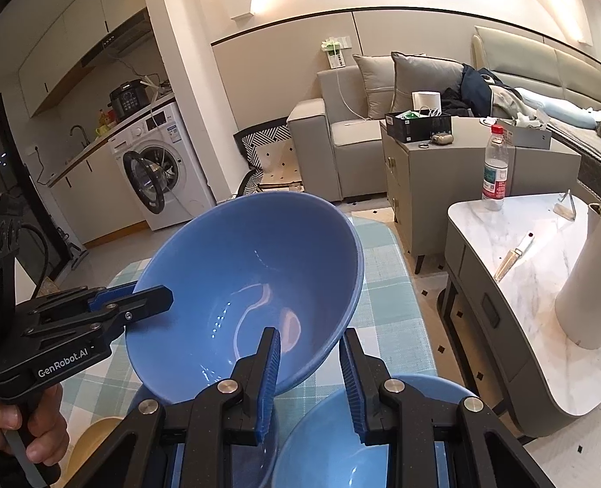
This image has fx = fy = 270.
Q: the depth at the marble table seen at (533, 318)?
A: The marble table seen at (533, 318) sits about 31.3 cm away.
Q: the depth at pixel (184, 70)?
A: Pixel (184, 70) sits about 121.1 cm away.
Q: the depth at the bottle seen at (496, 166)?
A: The bottle seen at (496, 166) sits about 50.1 cm away.
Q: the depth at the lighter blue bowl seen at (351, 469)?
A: The lighter blue bowl seen at (351, 469) sits about 16.5 cm away.
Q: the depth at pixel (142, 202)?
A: Pixel (142, 202) sits about 165.2 cm away.
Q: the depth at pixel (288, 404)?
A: Pixel (288, 404) sits about 25.4 cm away.
